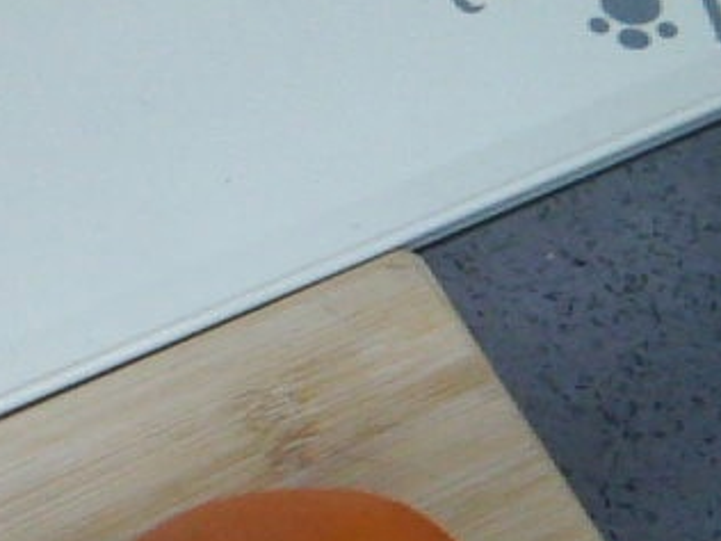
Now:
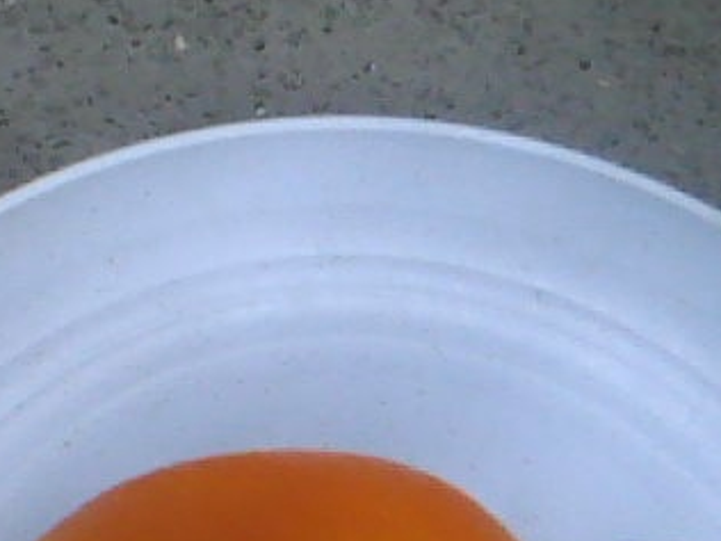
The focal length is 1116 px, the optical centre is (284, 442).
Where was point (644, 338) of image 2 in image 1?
out of view
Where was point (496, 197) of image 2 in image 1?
out of view
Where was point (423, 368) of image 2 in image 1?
out of view
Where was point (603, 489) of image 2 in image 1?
out of view
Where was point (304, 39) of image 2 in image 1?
out of view
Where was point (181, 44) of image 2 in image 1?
out of view
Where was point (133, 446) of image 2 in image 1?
out of view
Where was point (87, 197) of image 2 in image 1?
out of view
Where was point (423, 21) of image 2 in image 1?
out of view
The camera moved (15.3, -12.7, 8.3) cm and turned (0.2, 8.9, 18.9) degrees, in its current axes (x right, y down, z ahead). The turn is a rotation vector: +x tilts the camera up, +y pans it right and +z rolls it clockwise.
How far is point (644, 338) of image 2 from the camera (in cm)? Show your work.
Same point in image 1: out of view, so can't triangulate
Depth ≈ 20.5 cm
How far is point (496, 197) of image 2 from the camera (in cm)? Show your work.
Same point in image 1: out of view, so can't triangulate
Depth ≈ 20.4 cm
